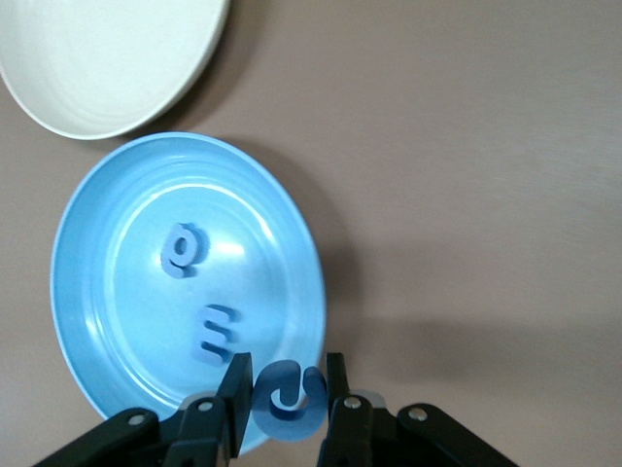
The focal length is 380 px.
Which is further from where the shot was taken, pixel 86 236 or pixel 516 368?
pixel 86 236

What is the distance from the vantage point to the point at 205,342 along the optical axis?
0.786 feet

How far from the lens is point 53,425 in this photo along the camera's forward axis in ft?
0.989

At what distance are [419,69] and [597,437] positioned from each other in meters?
0.202

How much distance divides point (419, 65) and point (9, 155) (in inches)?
13.02

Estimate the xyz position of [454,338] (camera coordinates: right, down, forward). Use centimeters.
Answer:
(7.4, 5.4, 19.8)

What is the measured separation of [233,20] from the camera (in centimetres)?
23.4

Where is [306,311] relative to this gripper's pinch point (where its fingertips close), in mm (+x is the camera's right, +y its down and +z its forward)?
(7, -17, 45)

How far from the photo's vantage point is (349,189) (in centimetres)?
21.3

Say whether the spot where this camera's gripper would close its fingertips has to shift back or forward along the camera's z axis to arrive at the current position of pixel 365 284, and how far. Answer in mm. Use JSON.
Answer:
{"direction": "forward", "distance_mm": 48}

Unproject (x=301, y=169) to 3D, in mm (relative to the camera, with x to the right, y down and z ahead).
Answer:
(-7, -38, 222)

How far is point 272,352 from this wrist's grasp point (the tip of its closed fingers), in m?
0.061

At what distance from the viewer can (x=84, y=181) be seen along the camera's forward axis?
0.243m

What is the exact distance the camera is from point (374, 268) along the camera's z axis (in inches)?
8.26

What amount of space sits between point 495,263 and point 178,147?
192 millimetres

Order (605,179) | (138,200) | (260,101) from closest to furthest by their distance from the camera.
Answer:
(605,179) < (260,101) < (138,200)

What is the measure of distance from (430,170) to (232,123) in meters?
0.124

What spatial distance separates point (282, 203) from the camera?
209 millimetres

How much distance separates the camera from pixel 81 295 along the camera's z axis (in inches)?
10.26

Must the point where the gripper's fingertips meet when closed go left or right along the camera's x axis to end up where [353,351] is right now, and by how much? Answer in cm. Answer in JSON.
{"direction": "right", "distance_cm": 3.4}

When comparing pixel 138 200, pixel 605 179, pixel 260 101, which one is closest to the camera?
pixel 605 179

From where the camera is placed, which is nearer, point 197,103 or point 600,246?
point 600,246

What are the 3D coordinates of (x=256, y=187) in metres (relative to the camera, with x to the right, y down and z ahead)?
(-0.033, -0.028, 0.218)

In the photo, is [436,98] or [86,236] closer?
[436,98]

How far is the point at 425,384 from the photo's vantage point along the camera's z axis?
0.667 ft

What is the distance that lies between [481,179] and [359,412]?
0.134m

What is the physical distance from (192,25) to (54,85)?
12.1cm
